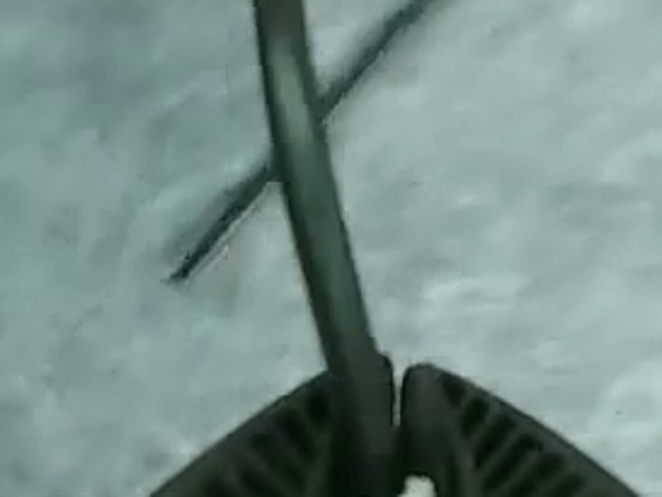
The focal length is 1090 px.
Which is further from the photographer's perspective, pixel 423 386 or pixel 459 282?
pixel 459 282

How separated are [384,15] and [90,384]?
3.96 inches

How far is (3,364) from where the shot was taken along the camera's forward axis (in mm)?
247

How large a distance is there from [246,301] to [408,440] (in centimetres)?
11.7

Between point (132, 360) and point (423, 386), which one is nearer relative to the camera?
point (423, 386)

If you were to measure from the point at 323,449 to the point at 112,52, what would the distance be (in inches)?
5.36

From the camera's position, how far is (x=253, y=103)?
0.738ft

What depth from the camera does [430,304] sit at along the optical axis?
229mm

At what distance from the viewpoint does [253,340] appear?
237 millimetres

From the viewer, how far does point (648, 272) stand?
8.70 inches

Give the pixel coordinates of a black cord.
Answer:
[294,86]

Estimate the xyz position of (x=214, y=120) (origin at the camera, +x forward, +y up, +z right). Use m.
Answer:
(0.227, 0.026, -0.023)

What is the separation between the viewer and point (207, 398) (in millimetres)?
242

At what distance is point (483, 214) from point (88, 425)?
0.318 ft

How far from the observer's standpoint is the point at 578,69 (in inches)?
8.40

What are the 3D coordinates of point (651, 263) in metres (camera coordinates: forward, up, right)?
(0.220, -0.003, 0.066)

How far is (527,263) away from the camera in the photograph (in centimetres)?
22.4

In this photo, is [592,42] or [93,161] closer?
[592,42]
